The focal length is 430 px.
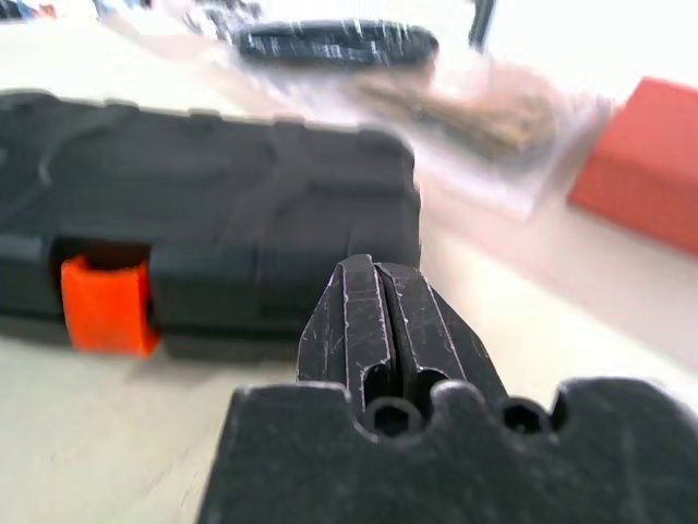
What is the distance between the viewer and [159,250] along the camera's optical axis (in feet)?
0.506

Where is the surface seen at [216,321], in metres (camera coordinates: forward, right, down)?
(0.164, -0.048, 0.024)

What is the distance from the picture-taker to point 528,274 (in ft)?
0.835

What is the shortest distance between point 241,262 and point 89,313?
0.055 metres

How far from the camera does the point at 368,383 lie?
0.061 metres

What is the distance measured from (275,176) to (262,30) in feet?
1.131

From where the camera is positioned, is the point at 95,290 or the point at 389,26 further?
the point at 389,26

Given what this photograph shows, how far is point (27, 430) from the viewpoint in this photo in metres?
0.158

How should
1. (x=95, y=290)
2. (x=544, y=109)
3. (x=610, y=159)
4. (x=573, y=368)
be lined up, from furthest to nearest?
(x=544, y=109)
(x=610, y=159)
(x=573, y=368)
(x=95, y=290)

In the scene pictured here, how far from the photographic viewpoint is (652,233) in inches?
11.81

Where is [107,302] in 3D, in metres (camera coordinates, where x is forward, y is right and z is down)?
(0.150, -0.082, 0.016)

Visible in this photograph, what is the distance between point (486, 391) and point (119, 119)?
239 mm

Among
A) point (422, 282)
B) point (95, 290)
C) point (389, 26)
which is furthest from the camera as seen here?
point (389, 26)

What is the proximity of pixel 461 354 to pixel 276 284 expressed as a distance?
0.102 meters

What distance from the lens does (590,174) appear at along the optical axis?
0.304m

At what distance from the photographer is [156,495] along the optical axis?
144 millimetres

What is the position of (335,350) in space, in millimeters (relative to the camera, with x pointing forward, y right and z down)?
(66, -1, 14)

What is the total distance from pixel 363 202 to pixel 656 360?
17.4cm

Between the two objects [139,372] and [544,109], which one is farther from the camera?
[544,109]

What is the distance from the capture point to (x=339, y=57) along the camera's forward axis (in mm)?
466

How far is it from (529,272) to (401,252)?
0.452 ft

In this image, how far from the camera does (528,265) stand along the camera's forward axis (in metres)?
0.261
